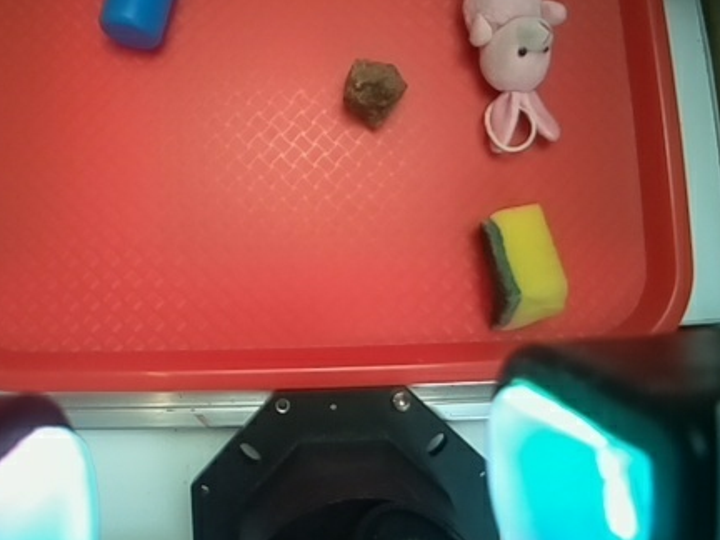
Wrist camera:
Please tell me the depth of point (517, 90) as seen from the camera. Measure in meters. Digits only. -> 0.290
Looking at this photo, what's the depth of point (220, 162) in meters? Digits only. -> 0.285
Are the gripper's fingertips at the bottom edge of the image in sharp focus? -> No, the fingertips at the bottom edge appear blurred.
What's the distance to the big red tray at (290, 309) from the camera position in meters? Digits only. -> 0.289
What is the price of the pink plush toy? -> The price of the plush toy cannot be determined from the photo.
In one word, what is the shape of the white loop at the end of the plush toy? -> Round
